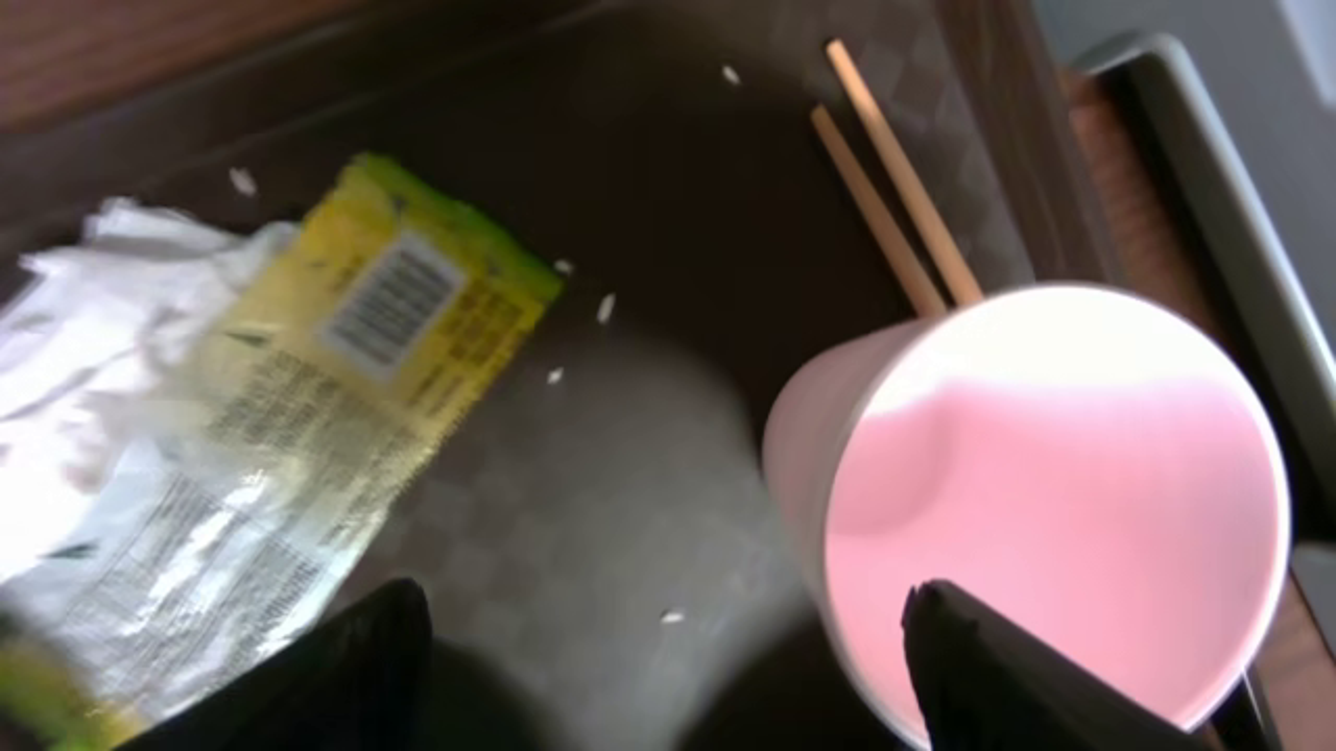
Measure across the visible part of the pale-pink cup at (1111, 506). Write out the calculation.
Real span ≈ 7.6 cm
Opposite edges: (815, 593), (1280, 457)
Span in pixels = √((1280 - 815)² + (593 - 457)²) = 484 px
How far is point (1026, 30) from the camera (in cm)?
18.1
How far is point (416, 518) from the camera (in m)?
0.176
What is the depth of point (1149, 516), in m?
0.120
